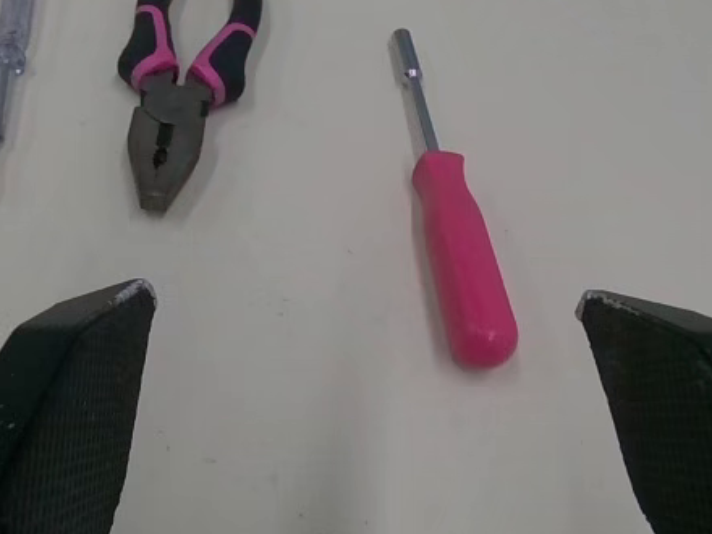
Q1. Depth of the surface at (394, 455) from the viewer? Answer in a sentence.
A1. It's 190 millimetres away.

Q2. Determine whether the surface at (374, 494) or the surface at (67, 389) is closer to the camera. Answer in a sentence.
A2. Pretty sure it's the surface at (67, 389).

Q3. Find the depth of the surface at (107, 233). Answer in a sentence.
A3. The surface at (107, 233) sits about 207 millimetres away.

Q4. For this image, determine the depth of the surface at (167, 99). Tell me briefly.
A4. Close to 230 millimetres.

